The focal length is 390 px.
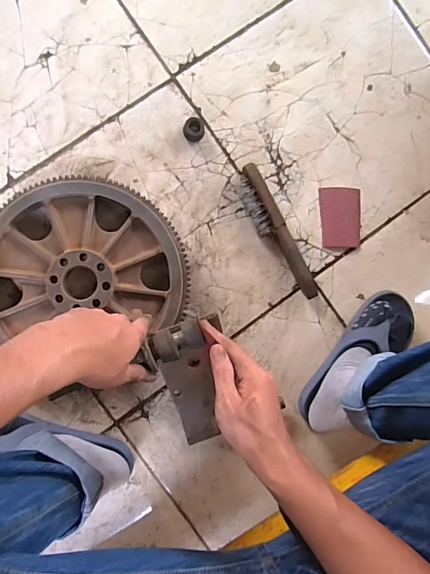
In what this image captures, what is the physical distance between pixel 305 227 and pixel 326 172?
10.0 cm

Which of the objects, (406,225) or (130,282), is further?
(406,225)

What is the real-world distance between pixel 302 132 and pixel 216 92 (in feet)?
0.513

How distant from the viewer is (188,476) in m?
0.620

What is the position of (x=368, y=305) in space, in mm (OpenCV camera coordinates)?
(252, 32, 654)

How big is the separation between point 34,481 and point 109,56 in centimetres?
63.0

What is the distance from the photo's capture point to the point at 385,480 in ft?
1.197

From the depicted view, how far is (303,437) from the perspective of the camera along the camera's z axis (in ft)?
2.116

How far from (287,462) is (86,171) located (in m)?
0.528

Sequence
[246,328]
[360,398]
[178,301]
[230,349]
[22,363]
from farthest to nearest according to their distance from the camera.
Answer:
[246,328] → [178,301] → [360,398] → [230,349] → [22,363]

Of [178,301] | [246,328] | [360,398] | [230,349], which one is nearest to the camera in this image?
[230,349]

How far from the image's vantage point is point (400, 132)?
70.1 centimetres

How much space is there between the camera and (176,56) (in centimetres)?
66.6

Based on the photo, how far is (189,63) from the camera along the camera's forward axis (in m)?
0.670

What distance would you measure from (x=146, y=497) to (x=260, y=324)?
1.105ft

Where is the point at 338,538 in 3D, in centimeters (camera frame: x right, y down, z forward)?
(10.0, 20.5, 31.1)

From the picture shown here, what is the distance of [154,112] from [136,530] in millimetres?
672

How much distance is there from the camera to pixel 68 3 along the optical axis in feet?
2.142

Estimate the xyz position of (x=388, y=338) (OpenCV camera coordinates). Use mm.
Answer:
(270, 81, 619)

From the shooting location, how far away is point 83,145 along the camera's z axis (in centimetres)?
64.2

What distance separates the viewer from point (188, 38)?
66.9 centimetres

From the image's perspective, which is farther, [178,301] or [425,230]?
[425,230]

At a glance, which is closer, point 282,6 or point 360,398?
point 360,398
